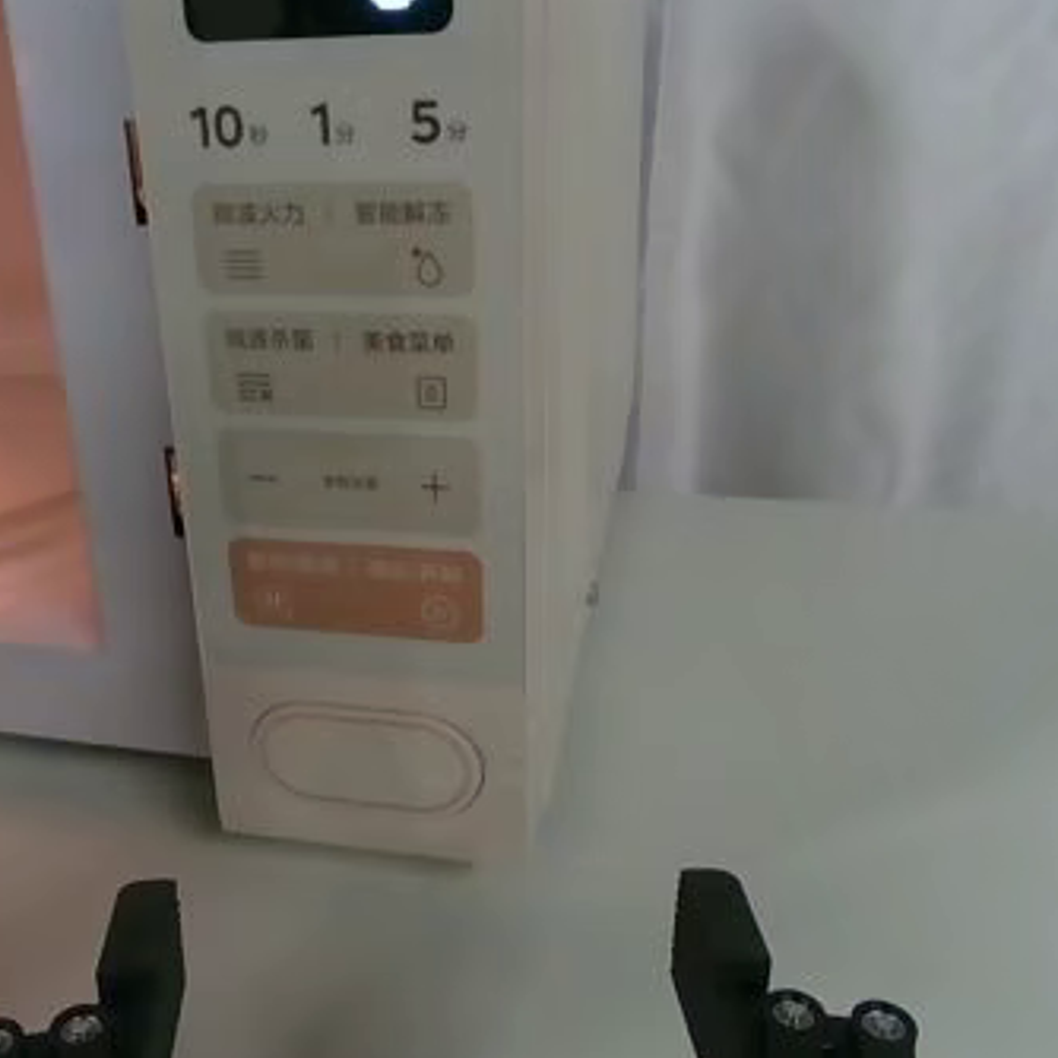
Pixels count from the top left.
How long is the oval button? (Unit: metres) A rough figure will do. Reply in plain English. Estimated 0.06 metres.
